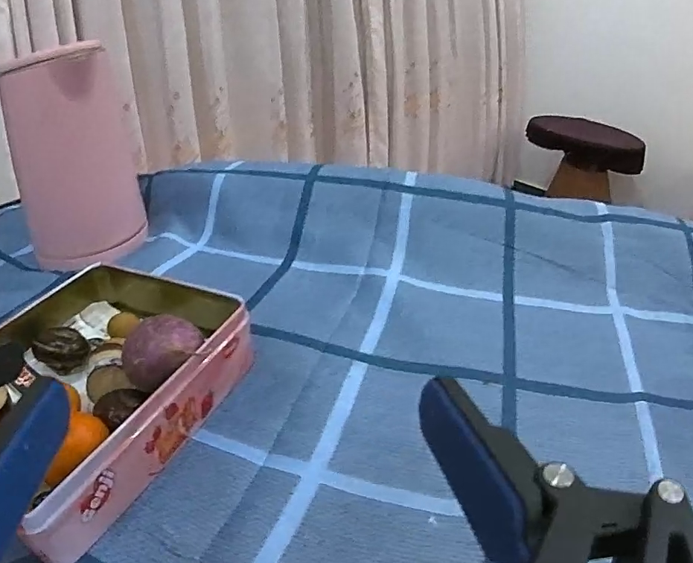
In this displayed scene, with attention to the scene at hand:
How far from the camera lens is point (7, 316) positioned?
327mm

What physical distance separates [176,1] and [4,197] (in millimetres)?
667

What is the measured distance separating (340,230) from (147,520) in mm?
317

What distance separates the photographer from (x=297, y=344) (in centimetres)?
32.7

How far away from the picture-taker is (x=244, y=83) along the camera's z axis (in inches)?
47.07

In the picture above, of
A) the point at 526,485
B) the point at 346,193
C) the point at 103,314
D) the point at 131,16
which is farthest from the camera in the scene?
the point at 131,16

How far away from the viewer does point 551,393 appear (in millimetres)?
282

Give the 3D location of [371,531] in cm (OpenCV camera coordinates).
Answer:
(1.8, 12.2, 20.2)

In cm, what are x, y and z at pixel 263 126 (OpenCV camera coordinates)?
(-23.3, -45.8, 127.7)

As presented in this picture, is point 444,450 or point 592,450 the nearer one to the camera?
point 444,450

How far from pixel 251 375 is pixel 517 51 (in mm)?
2454

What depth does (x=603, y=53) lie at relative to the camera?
1.95 m

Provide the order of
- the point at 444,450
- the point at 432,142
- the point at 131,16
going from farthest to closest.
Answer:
the point at 432,142 → the point at 131,16 → the point at 444,450

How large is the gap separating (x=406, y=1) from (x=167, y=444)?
1.75 meters

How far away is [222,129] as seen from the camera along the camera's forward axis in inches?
46.40

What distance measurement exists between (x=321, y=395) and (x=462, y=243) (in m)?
0.21

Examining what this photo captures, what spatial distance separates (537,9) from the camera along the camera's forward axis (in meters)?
2.04

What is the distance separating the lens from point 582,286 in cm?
37.9

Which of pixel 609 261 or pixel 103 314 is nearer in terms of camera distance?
pixel 103 314

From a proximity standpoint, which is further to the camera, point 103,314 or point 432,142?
point 432,142

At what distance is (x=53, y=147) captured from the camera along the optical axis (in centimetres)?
35.1

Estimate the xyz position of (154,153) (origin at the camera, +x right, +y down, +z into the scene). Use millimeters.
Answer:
(-487, -332, 1069)

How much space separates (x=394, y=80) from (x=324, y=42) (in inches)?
13.59
